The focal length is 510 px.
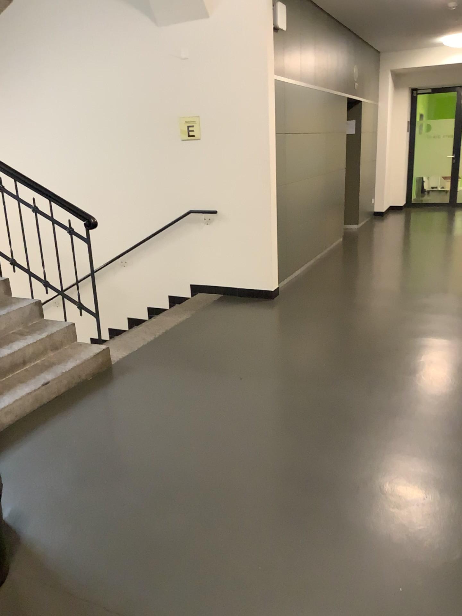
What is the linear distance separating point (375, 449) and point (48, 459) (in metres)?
1.66

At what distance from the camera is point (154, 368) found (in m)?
3.69

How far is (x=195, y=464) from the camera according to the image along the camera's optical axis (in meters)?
2.53

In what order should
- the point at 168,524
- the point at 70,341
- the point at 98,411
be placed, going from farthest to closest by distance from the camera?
1. the point at 70,341
2. the point at 98,411
3. the point at 168,524

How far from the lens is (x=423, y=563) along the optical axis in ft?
6.19

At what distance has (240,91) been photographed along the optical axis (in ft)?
15.6

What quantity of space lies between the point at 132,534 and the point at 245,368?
5.56 ft

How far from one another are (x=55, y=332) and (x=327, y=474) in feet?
7.51

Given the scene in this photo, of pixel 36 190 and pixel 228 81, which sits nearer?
pixel 36 190

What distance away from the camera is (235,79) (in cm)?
478

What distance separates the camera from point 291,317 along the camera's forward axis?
182 inches

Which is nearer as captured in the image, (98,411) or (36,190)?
(98,411)

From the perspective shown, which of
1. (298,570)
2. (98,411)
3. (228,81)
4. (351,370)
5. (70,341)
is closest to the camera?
(298,570)

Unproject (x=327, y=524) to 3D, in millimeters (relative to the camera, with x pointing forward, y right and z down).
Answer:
(2086, 396, 910)

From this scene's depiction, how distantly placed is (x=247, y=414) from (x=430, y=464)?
102 centimetres

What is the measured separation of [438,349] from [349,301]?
1.30 m

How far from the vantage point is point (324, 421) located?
2.88 m

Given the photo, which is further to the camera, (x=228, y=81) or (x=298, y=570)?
(x=228, y=81)

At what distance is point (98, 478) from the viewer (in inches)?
96.1

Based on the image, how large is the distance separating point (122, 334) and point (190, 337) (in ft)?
1.97

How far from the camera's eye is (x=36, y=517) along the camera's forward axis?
87.0 inches

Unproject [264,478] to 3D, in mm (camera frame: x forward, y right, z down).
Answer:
(2400, 163, 833)

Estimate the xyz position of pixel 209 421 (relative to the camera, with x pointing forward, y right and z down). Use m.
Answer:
(2.93, -0.12, 0.69)
